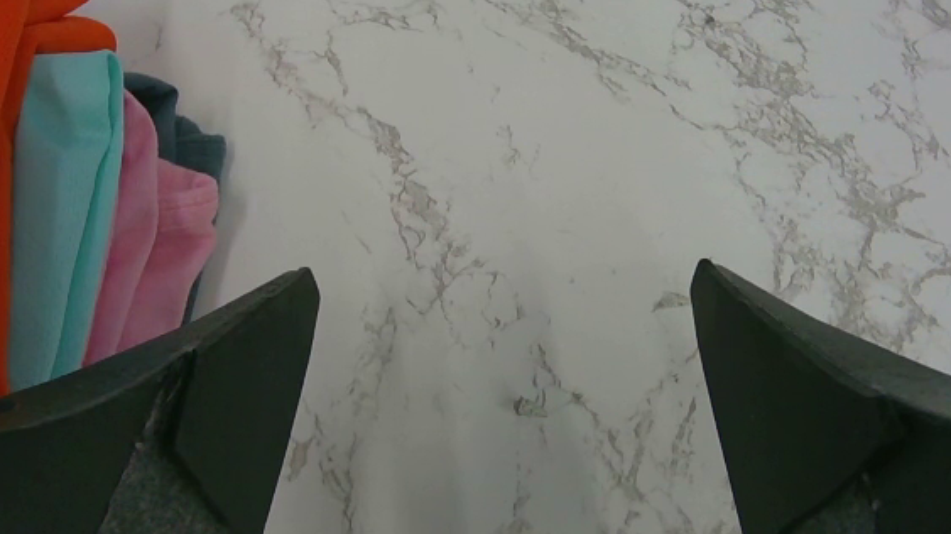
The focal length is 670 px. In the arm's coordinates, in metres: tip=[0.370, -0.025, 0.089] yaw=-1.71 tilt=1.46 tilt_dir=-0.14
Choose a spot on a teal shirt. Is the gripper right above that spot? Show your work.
Teal shirt: at (70, 132)
Spot straight below the gripper: (503, 389)
Gap right in the image ≈ -0.115 m
Gap up in the image ≈ 0.044 m
Image right, in the arm's axes = (cos(yaw), sin(yaw)) = (cos(-1.71), sin(-1.71)) = (-0.139, -0.990)
Image up, in the arm's axes = (-sin(yaw), cos(yaw)) = (0.990, -0.139)
Move = gap right * image right + gap up * image up = -0.115 * (-0.139, -0.990) + 0.044 * (0.990, -0.139) = (0.060, 0.108) m
Goal = tip + move = (0.370, -0.025) + (0.060, 0.108) = (0.430, 0.083) m
Distance to move = sqrt(0.060^2 + 0.108^2) = 0.124 m
Lined up (within 0.02 m)? 0.124 >= 0.02, so no
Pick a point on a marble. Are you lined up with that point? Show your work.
Marble: at (527, 54)
Spot straight below the gripper: (503, 389)
Gap right in the image ≈ 0.010 m
Gap up in the image ≈ 0.143 m
Image right, in the arm's axes = (cos(yaw), sin(yaw)) = (cos(-1.71), sin(-1.71)) = (-0.139, -0.990)
Image up, in the arm's axes = (-sin(yaw), cos(yaw)) = (0.990, -0.139)
Move = gap right * image right + gap up * image up = 0.010 * (-0.139, -0.990) + 0.143 * (0.990, -0.139) = (0.140, -0.030) m
Goal = tip + move = (0.370, -0.025) + (0.140, -0.030) = (0.510, -0.055) m
Distance to move = sqrt(0.140^2 + (-0.030)^2) = 0.143 m
Lined up (within 0.02 m)? 0.143 >= 0.02, so no
